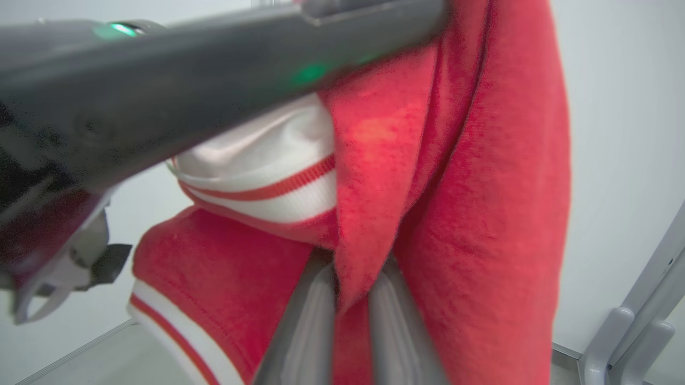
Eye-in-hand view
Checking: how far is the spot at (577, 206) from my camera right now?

475 millimetres

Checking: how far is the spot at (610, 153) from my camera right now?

431 millimetres

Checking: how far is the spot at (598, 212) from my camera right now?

461 millimetres

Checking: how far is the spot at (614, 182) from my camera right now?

438 millimetres

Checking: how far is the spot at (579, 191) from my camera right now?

468 millimetres

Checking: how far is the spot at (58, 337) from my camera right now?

508 millimetres

